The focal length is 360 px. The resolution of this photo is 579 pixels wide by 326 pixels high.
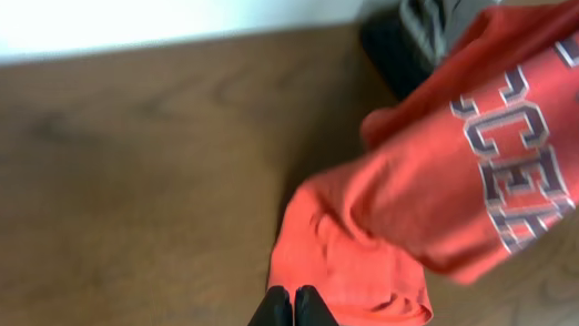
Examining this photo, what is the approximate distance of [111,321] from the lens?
0.328 meters

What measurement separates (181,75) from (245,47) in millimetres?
118

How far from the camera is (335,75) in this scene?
0.588 metres

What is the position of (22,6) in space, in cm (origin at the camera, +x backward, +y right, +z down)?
(-37.7, -27.5, -16.1)

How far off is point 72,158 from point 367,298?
0.361m

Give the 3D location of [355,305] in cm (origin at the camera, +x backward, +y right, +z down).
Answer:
(-39.8, 7.4, 16.1)

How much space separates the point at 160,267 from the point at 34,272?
4.29 inches

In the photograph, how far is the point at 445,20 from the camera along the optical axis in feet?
1.887

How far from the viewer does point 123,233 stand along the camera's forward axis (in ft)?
1.212

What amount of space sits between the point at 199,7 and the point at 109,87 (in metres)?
0.158

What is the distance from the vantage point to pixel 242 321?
1.194ft

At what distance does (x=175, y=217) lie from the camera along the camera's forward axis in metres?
0.394

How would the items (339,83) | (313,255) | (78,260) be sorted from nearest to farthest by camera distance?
(78,260) → (313,255) → (339,83)

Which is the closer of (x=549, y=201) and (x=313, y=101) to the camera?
(x=549, y=201)

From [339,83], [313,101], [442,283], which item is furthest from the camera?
[339,83]

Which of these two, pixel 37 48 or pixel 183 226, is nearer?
pixel 183 226

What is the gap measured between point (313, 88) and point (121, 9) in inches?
10.84

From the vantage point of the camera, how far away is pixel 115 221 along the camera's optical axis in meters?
0.373

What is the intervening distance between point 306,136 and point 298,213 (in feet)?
0.404

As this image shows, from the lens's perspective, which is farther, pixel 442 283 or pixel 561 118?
pixel 442 283

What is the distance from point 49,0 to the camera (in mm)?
386

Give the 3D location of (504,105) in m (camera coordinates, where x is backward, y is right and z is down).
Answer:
(-0.262, 0.158, -0.042)

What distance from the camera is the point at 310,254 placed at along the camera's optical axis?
1.370ft
